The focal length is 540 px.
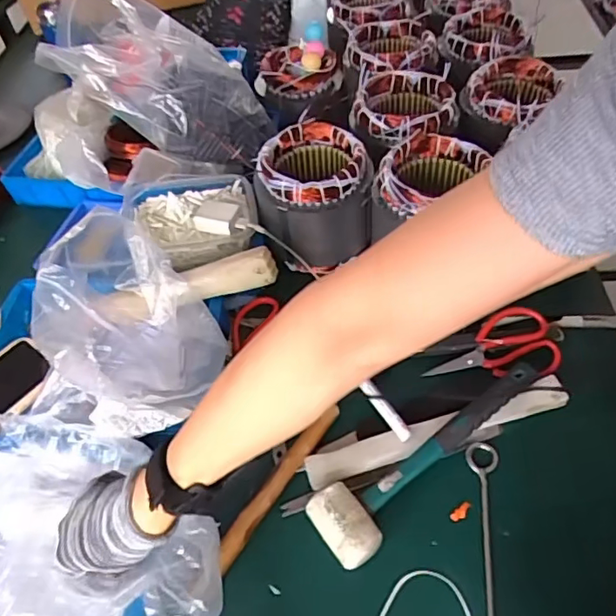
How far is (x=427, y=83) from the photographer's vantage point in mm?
766

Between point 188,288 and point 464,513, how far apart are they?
0.380 metres

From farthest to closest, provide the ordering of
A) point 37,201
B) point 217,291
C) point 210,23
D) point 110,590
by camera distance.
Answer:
1. point 210,23
2. point 37,201
3. point 217,291
4. point 110,590

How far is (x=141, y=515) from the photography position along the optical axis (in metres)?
0.441

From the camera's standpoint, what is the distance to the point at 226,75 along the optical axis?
76.8 centimetres

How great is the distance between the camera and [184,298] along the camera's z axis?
63.3cm

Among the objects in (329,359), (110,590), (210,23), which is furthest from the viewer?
(210,23)

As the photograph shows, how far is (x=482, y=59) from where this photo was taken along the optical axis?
0.846m

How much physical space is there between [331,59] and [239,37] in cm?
36.0

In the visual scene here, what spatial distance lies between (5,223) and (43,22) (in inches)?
13.58

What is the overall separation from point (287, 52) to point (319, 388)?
2.394 ft

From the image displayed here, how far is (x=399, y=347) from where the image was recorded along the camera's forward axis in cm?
33.6

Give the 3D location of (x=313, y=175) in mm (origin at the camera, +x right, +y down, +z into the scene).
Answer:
(8, -186, 749)

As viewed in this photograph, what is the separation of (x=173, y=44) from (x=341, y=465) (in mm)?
570

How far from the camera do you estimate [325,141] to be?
733 mm

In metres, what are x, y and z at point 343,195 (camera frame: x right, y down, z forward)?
(0.044, -0.140, 0.664)

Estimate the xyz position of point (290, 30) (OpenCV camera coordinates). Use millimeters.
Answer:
(-41, -635, 1202)

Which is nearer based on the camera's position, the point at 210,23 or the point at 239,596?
the point at 239,596

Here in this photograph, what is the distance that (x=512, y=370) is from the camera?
0.629 metres

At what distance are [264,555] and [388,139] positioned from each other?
1.735 feet

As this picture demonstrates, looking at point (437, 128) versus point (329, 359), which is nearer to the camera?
point (329, 359)

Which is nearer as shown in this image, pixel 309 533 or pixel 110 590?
pixel 110 590

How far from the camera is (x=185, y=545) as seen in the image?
0.458 metres
